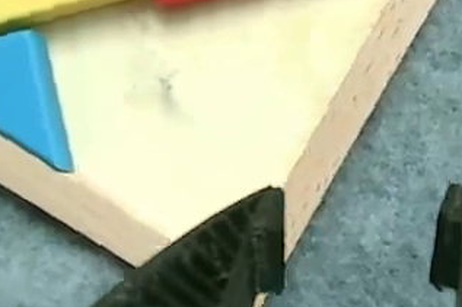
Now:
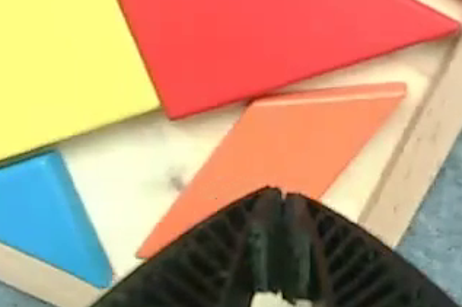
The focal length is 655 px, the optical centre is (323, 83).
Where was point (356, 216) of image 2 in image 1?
[320, 119]
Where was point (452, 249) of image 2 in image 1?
[408, 163]
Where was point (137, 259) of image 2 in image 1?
[101, 148]
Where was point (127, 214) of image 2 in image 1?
[100, 99]
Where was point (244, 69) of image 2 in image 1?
out of view
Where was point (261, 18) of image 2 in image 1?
out of view
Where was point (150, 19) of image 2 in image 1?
out of view
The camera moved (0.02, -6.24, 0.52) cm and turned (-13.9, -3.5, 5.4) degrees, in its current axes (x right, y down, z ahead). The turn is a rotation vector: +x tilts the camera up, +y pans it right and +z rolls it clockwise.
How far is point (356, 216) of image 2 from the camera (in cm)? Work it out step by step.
Match in image 1: (320, 119)
Lens distortion: small
Without the rotation = (320, 119) rotated by (13.9, 3.5, -5.4) degrees = (356, -43)
Shift in y = -43 - 216 = -259 px
Pixels from centre = -43 - 83 = -126 px
Depth = (focal length * move down - pixels from centre * move ahead) / shift = (655 * (-6.24) - (-126) * 0.52) / (-259) = (-4087.2 - (-65.52)) / (-259) = -4021.68 / (-259) = 15.5 cm
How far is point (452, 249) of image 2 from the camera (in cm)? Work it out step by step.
Match in image 1: (408, 163)
Lens distortion: small
Without the rotation = (408, 163) rotated by (13.9, 3.5, -5.4) degrees = (449, -7)
Shift in y = -7 - 249 = -256 px
Pixels from centre = -7 - 83 = -90 px
Depth = (focal length * move down - pixels from centre * move ahead) / shift = (655 * (-6.24) - (-90) * 0.52) / (-256) = (-4087.2 - (-46.8)) / (-256) = -4040.4 / (-256) = 15.8 cm
